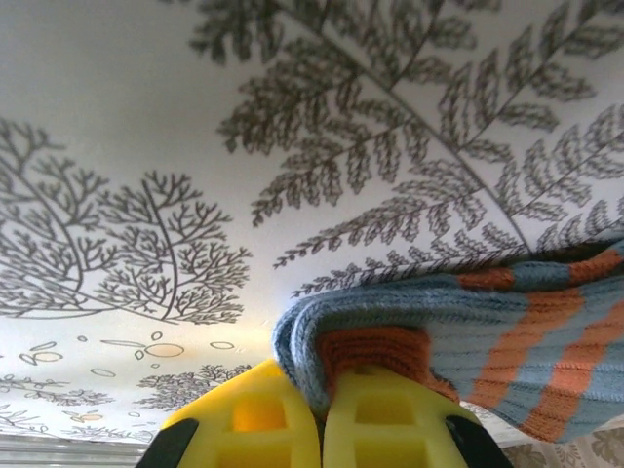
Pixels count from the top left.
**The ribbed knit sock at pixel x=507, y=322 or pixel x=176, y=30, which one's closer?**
pixel x=176, y=30

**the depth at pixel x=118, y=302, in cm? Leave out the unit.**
7.1

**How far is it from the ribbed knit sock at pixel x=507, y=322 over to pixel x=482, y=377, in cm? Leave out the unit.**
3.2

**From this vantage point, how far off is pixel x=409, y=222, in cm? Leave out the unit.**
6.2

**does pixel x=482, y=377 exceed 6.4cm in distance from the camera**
Yep.

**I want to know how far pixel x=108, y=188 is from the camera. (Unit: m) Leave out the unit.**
0.047

